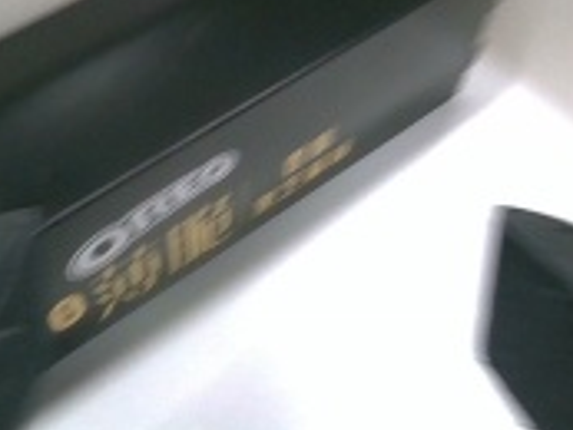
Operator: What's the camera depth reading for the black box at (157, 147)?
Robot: 13.7 centimetres
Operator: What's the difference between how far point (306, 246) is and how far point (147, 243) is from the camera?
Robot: 3.8 centimetres
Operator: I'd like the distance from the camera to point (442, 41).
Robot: 18.4 centimetres
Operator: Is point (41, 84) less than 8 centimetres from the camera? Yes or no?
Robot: No
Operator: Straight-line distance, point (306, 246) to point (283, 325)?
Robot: 2.3 centimetres
